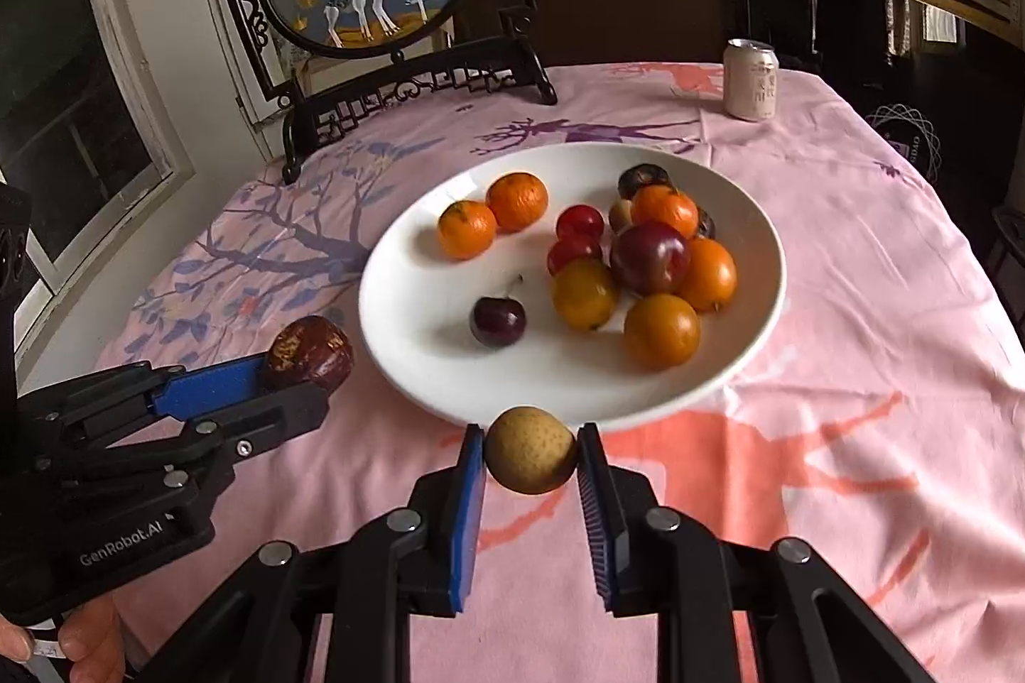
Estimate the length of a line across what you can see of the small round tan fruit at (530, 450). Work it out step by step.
Actual size ≈ 2.4 cm
Opposite edges: (530, 407), (530, 495)
Size in pixels = 495 - 407 = 88 px
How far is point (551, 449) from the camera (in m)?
0.109
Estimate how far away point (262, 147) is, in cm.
125.0
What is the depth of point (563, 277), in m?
0.227
